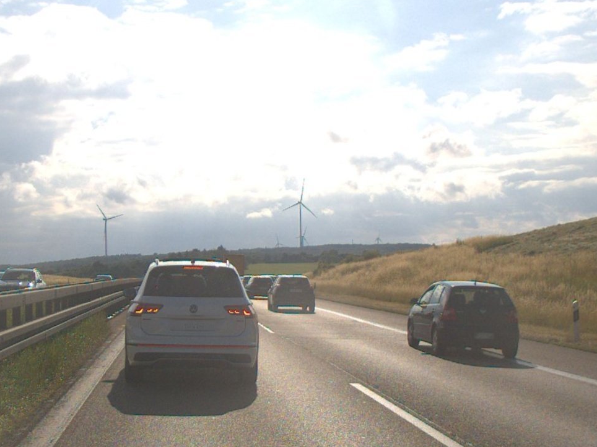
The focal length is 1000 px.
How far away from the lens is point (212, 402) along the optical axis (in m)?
11.8

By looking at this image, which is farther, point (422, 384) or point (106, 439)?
point (422, 384)

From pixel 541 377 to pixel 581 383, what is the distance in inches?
24.8

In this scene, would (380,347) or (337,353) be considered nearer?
(337,353)

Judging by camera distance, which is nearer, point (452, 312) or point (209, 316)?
point (209, 316)

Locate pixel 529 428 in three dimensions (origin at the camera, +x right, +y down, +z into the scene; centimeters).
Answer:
(232, 198, 1034)

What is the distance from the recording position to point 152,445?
8.69 metres

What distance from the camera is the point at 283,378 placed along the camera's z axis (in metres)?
14.6

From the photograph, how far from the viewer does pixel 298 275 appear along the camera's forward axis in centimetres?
4095

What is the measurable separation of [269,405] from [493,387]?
405 centimetres

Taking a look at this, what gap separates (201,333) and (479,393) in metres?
3.71

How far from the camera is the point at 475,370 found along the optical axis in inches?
668

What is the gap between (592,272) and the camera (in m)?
54.5

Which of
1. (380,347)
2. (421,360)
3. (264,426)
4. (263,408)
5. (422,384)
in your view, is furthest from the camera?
(380,347)

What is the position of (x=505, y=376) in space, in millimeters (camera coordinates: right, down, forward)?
(3228, 2289, 16014)

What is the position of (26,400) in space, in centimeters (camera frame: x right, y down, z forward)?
(-299, 187, 1076)

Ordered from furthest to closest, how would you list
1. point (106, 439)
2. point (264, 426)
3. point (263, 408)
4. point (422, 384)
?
1. point (422, 384)
2. point (263, 408)
3. point (264, 426)
4. point (106, 439)

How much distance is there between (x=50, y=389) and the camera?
1244cm

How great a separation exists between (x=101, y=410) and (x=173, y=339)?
6.25 ft

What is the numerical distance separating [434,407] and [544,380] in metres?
4.29

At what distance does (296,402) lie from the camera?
11.9 meters

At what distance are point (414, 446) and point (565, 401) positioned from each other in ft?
14.6

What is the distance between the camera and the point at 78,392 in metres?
12.3
